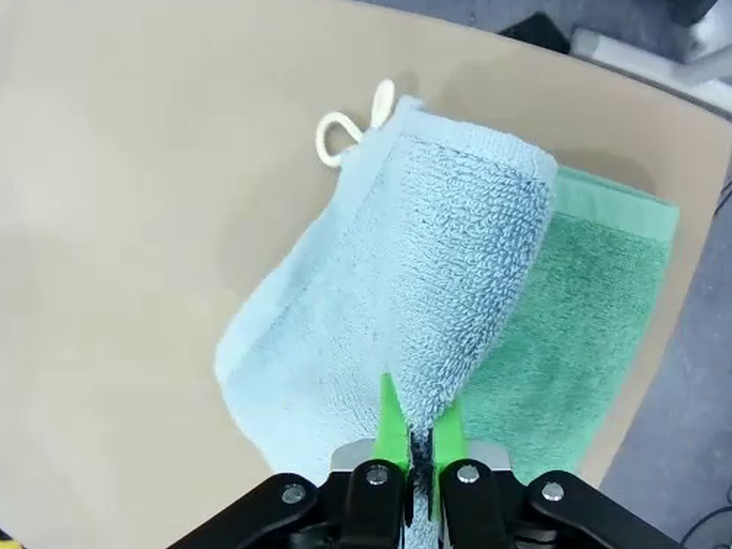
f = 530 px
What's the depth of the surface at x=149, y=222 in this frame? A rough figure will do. Approx. 34 cm.
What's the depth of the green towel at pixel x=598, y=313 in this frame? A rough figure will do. Approx. 26 cm.
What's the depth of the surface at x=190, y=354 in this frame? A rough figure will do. Approx. 35 cm.
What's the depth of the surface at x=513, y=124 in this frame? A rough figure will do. Approx. 28 cm.
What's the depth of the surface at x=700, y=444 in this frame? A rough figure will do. Approx. 114 cm.
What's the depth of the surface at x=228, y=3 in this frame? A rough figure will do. Approx. 30 cm.
